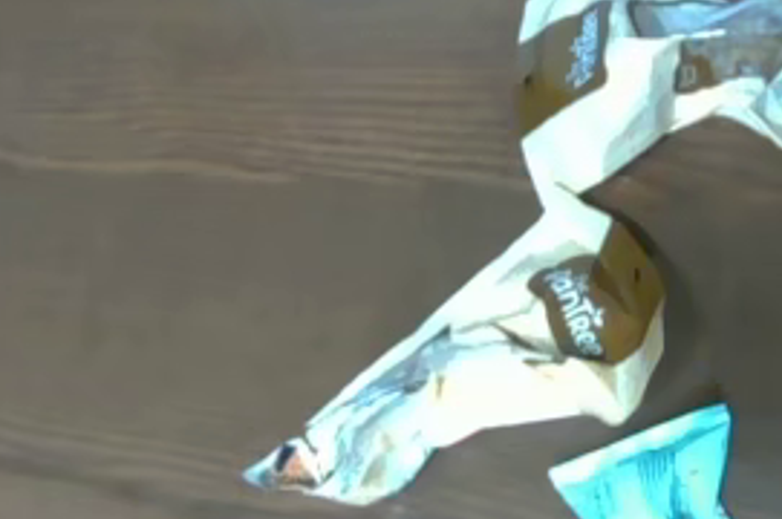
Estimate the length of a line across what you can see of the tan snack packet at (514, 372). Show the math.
Physical span ≈ 17.4 cm
Opposite edges: (374, 501), (644, 254)
Span in the image = √((644 - 374)² + (501 - 254)²) = 366 px
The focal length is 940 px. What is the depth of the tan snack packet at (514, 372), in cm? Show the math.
Depth = focal length · physical span / span in the image = 940 · 17.4 / 366 = 44.7 cm
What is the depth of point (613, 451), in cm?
42.9
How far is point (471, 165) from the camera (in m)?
0.53
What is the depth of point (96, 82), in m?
0.63
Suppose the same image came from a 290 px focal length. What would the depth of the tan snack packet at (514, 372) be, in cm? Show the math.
Depth = focal length · physical span / span in the image = 290 · 17.4 / 366 = 13.8 cm
